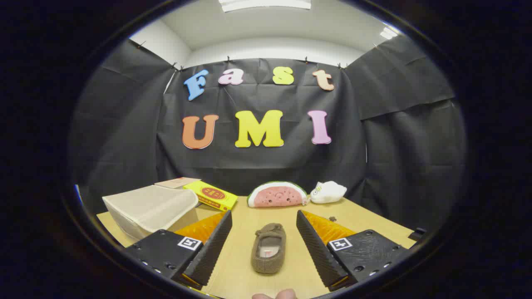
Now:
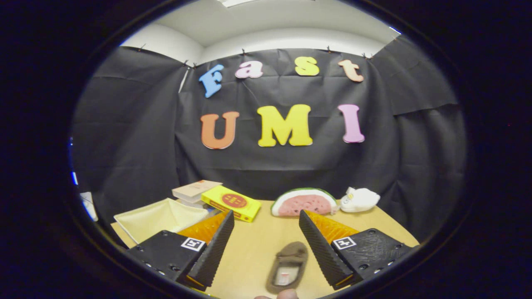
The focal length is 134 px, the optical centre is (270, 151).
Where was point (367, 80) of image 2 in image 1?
[337, 89]
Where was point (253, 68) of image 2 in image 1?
[235, 75]
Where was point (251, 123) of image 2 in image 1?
[229, 126]
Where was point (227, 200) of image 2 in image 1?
[207, 193]
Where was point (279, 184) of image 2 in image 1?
[253, 179]
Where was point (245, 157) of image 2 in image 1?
[222, 157]
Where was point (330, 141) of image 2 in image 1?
[299, 143]
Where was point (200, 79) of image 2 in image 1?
[185, 82]
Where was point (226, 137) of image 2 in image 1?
[205, 138]
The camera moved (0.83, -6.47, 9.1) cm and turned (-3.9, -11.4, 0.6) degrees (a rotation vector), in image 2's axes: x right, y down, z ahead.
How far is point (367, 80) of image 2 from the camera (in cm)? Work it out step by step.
Match in image 1: (337, 89)
Lens distortion: too large to triangulate
Estimated depth ≈ 73.7 cm
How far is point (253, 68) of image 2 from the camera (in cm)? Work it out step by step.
Match in image 1: (235, 75)
Lens distortion: too large to triangulate
Estimated depth ≈ 88.9 cm
